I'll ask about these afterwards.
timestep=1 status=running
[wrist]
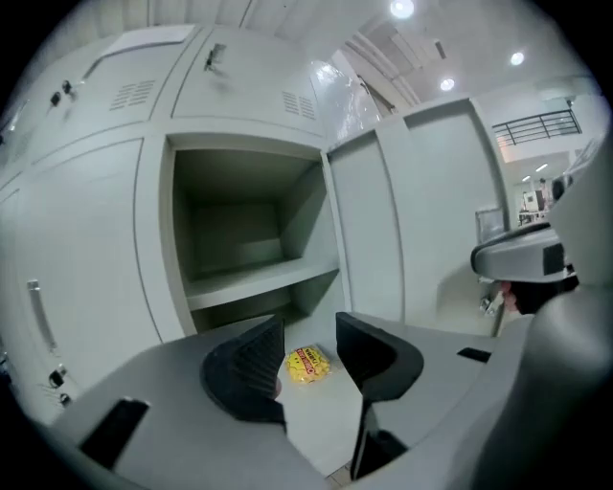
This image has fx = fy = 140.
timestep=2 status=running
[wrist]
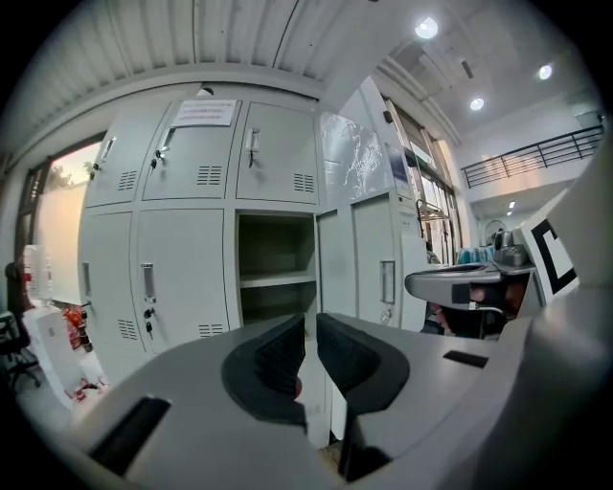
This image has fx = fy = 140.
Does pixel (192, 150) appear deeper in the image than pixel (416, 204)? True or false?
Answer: False.
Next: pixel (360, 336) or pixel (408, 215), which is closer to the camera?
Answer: Pixel (360, 336).
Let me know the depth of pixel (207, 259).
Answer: 13.0 inches.
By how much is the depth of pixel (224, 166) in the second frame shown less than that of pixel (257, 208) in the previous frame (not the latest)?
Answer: 8.0 inches.
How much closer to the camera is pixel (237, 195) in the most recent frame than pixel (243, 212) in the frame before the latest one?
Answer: 6.3 inches.
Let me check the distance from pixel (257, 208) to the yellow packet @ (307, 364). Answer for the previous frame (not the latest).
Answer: 21.3 inches.
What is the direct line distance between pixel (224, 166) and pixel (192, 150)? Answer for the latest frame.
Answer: 4.8 inches.
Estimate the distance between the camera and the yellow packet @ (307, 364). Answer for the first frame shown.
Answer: 9.0 inches.
